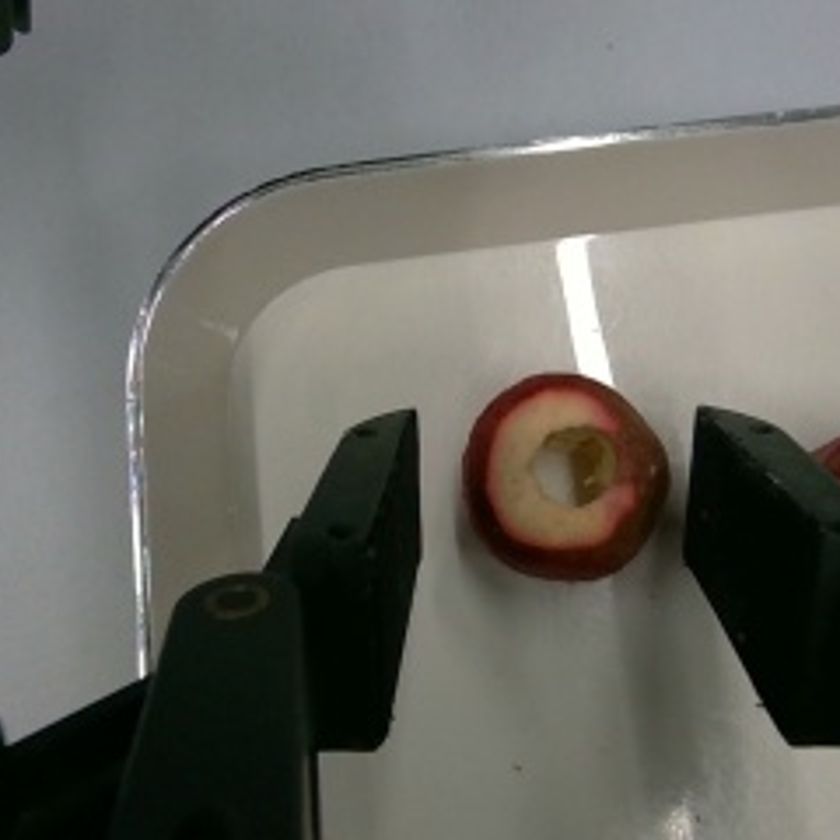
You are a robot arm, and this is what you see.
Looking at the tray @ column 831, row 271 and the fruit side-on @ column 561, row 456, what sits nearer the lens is the fruit side-on.
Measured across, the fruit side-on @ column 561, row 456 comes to 27 mm.
